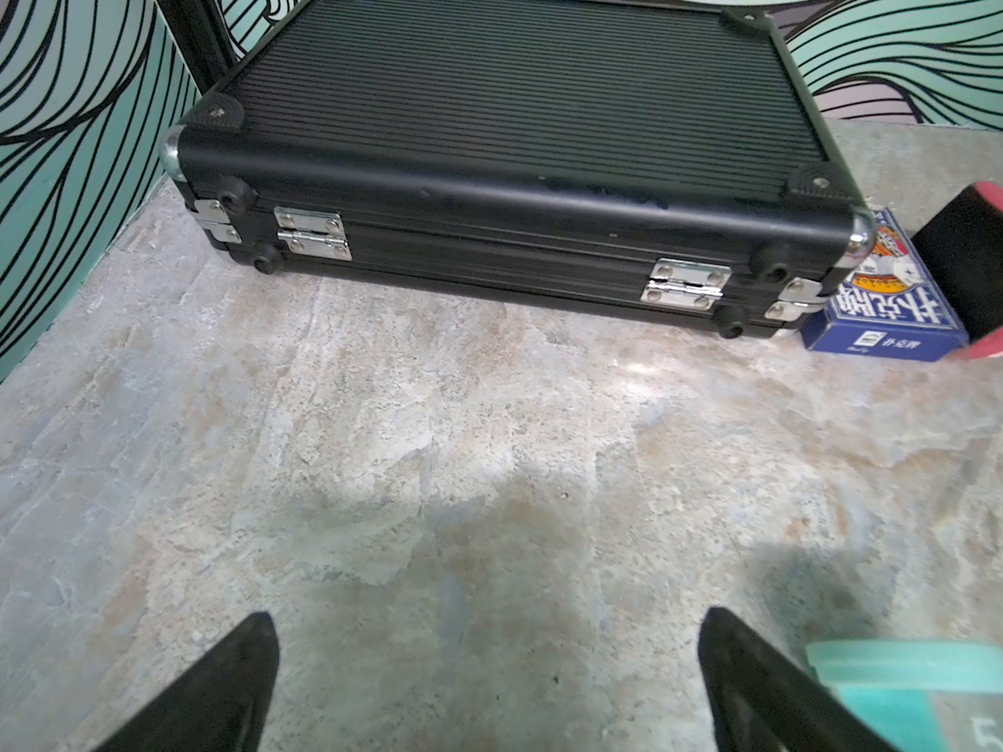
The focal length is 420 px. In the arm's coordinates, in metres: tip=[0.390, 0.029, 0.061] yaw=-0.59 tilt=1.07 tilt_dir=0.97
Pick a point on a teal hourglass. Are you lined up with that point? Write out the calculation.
Teal hourglass: pixel (908, 678)
Spot straight below the gripper: (485, 644)
Offset right in the picture ≈ 0.108 m
Offset up in the picture ≈ -0.010 m
Picture right, in the arm's axes = (cos(yaw), sin(yaw)) = (cos(-0.59), sin(-0.59)) = (0.831, -0.556)
Picture up, in the arm's axes = (-sin(yaw), cos(yaw)) = (0.556, 0.831)
Move = offset right * picture right + offset up * picture up = 0.108 * (0.831, -0.556) + (-0.010) * (0.556, 0.831) = (0.084, -0.068) m
Goal = tip + move = (0.390, 0.029) + (0.084, -0.068) = (0.474, -0.039) m
Distance to move = sqrt(0.084^2 + (-0.068)^2) = 0.108 m
Lined up (within 0.02 m)? 0.108 >= 0.02, so no
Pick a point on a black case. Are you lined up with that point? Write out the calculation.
Black case: pixel (511, 151)
Spot straight below the gripper: (485, 644)
Offset right in the picture ≈ 0.012 m
Offset up in the picture ≈ 0.168 m
Picture right, in the arm's axes = (cos(yaw), sin(yaw)) = (cos(-0.59), sin(-0.59)) = (0.831, -0.556)
Picture up, in the arm's axes = (-sin(yaw), cos(yaw)) = (0.556, 0.831)
Move = offset right * picture right + offset up * picture up = 0.012 * (0.831, -0.556) + 0.168 * (0.556, 0.831) = (0.103, 0.133) m
Goal = tip + move = (0.390, 0.029) + (0.103, 0.133) = (0.493, 0.162) m
Distance to move = sqrt(0.103^2 + 0.133^2) = 0.168 m
Lined up (within 0.02 m)? 0.168 >= 0.02, so no
